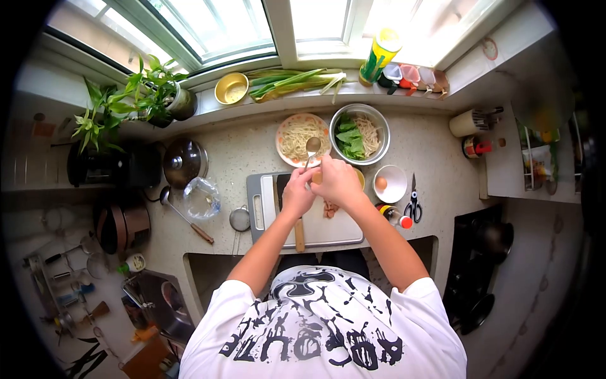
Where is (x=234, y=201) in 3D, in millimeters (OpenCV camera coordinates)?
(-249, 64, 742)

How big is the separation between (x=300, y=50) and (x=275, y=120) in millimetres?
293

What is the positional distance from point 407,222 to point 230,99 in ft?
2.20

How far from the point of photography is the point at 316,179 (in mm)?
469

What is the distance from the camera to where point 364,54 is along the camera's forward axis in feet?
1.63

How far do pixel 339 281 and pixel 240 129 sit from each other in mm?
646

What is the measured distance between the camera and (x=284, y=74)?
55.8 centimetres

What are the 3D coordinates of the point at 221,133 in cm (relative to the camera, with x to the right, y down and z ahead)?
(-31.6, -21.6, 74.8)

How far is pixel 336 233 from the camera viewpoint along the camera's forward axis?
715 millimetres

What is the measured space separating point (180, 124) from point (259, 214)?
19.96 inches

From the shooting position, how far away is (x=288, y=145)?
0.69 m

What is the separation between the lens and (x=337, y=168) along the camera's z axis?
1.310ft

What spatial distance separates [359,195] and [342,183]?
0.136 feet

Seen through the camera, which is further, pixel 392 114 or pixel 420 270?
pixel 392 114

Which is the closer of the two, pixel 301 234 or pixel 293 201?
pixel 293 201

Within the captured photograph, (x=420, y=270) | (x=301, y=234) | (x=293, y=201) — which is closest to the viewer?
(x=420, y=270)

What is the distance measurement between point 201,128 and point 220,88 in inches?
9.16

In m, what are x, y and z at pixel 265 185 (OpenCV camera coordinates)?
(-0.120, 0.000, 0.727)

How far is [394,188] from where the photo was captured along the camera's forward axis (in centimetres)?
66.0

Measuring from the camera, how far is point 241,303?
33.2 cm

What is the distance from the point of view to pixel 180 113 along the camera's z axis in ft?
1.82

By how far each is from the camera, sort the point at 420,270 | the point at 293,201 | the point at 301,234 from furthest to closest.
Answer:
the point at 301,234 → the point at 293,201 → the point at 420,270
